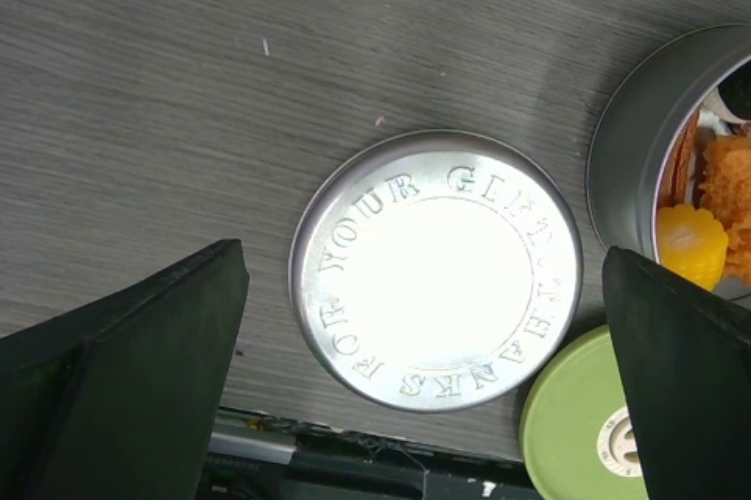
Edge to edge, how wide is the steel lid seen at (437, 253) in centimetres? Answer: approx. 12.7 cm
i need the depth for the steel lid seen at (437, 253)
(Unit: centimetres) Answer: approx. 26.7 cm
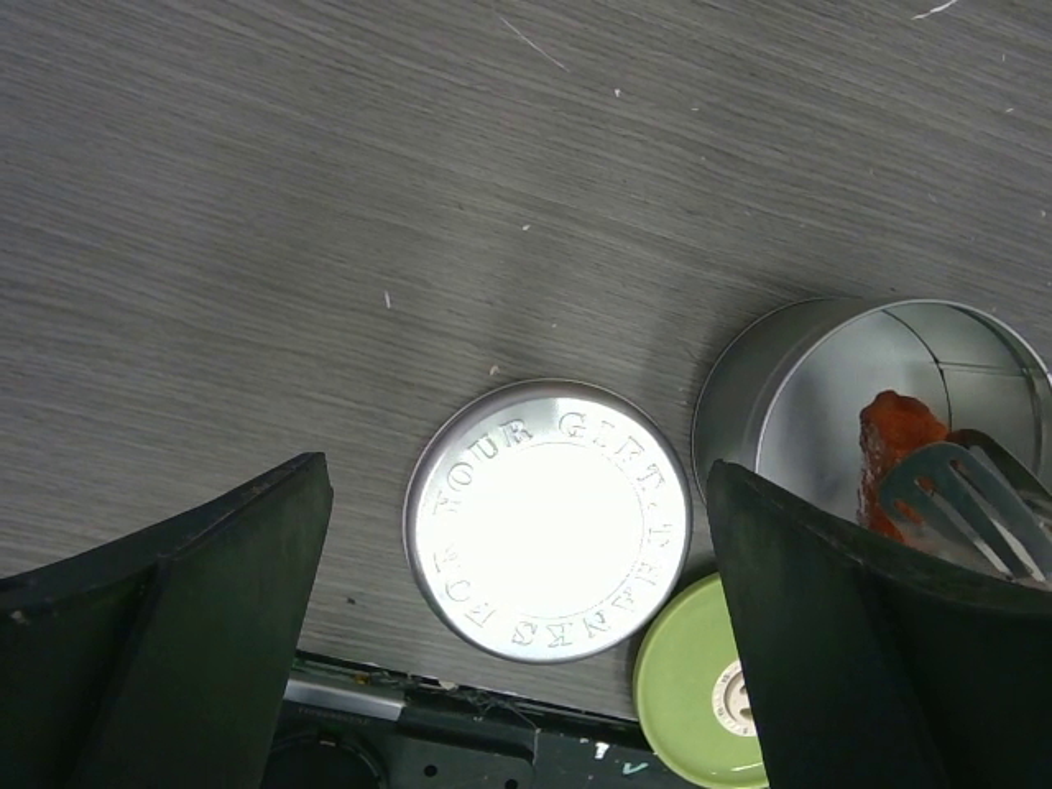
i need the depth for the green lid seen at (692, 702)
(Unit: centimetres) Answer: approx. 31.1 cm
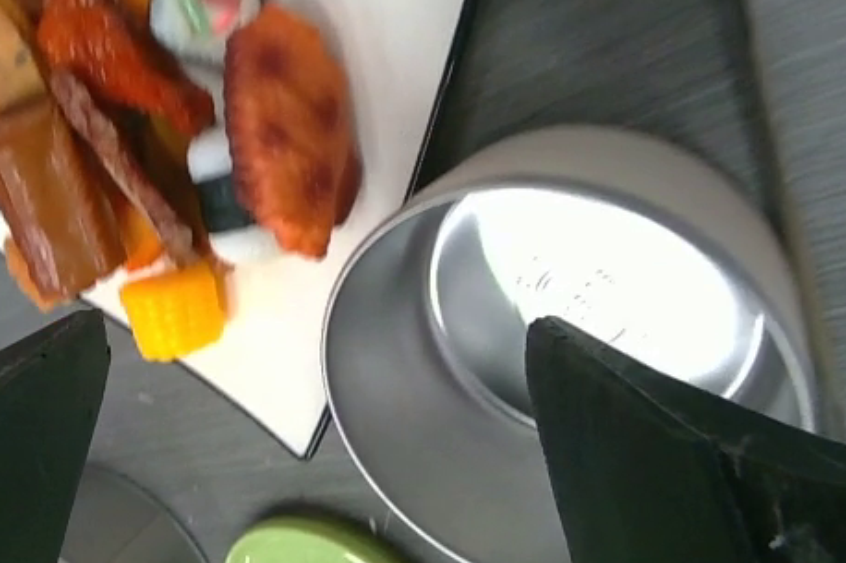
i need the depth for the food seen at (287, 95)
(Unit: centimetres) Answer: approx. 20.9 cm
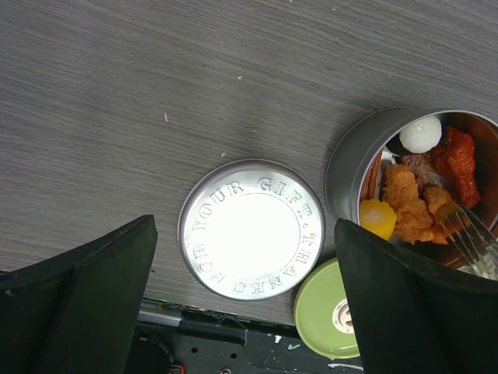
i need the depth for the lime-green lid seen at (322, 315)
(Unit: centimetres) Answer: approx. 30.1 cm
